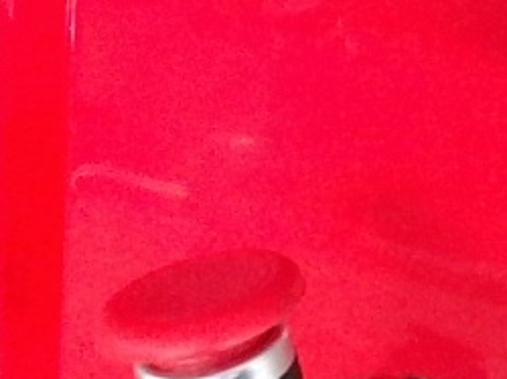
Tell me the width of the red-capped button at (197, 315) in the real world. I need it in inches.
approx. 1.4in
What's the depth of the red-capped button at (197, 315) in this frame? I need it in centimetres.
approx. 13.6cm
